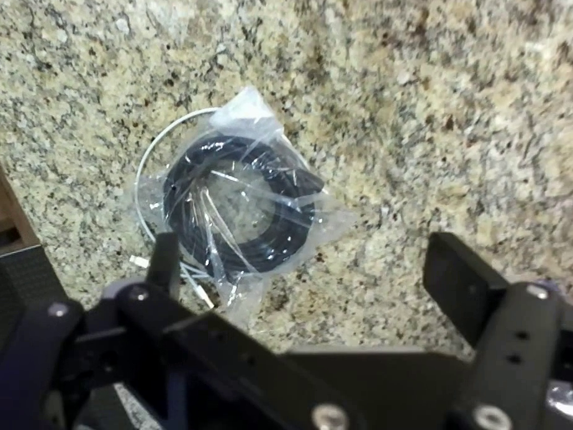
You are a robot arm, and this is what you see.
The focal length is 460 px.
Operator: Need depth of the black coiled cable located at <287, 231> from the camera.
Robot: 411 mm.
